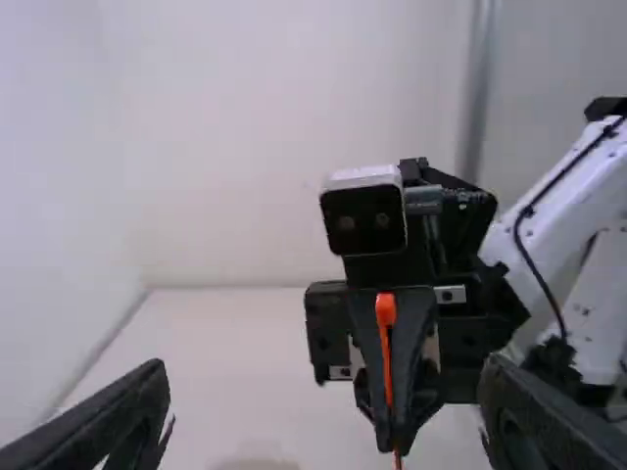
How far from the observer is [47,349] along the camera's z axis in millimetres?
622

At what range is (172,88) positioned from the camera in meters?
0.827

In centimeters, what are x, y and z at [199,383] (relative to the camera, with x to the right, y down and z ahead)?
(-21.4, 25.3, 66.4)

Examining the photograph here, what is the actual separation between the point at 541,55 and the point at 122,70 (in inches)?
35.11

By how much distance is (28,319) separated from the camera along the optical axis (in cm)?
58.6

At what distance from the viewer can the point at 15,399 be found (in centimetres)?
55.4

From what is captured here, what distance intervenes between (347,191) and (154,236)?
0.872 meters

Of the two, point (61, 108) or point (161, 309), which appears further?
point (161, 309)

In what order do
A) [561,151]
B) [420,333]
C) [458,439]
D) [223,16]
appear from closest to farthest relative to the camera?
[420,333]
[458,439]
[223,16]
[561,151]

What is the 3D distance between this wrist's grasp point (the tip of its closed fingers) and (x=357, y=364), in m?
0.125

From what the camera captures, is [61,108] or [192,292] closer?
[61,108]

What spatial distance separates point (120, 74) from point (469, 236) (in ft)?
2.732

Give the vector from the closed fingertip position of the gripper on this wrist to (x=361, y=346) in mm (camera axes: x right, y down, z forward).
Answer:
(18, 14, 79)

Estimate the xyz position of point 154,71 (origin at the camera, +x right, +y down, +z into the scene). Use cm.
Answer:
(-36.0, -35.8, 81.4)

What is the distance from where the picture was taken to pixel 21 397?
565 millimetres

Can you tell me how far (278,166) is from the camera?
896 mm

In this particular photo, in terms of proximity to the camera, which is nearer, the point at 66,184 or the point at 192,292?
the point at 66,184

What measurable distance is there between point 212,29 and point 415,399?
83.9cm

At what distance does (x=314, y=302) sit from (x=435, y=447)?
1.470ft

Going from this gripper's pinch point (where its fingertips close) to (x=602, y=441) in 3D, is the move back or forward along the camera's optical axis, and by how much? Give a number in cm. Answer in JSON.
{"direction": "back", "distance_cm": 4.0}

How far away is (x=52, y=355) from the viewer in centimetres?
63.5

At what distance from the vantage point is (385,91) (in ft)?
2.764

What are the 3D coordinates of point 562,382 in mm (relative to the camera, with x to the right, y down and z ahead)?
(255, 152, 401)

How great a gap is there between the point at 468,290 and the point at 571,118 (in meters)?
0.851

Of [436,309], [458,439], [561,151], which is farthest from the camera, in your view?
[561,151]

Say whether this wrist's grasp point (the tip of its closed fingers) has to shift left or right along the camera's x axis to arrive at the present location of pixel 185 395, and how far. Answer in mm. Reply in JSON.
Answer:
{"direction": "left", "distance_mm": 32}

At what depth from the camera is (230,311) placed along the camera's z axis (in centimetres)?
88.5
